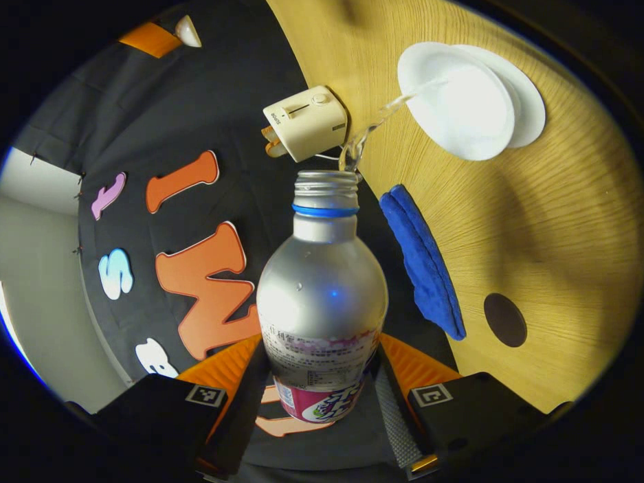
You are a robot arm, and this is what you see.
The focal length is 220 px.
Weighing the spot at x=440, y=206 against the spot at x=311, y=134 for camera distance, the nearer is the spot at x=440, y=206.
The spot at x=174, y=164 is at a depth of fifty-six centimetres.
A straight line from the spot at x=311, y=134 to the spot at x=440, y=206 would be thirty centimetres long.
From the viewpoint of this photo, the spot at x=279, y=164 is sixty centimetres away.
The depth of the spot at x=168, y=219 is fifty-nine centimetres.
